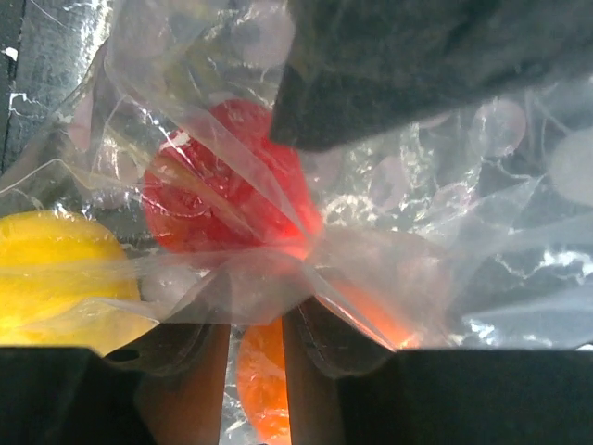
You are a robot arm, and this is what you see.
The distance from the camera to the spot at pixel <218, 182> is 15.1 centimeters.
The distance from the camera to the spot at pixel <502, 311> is 23.7 centimeters.
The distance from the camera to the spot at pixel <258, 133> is 15.2 centimeters.
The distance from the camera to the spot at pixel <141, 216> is 15.6 centimeters.
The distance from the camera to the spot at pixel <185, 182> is 15.1 centimeters.
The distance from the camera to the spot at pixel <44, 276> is 13.0 centimeters.
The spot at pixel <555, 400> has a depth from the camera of 3.4 centimeters.
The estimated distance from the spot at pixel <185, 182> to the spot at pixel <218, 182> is 1.3 centimeters.
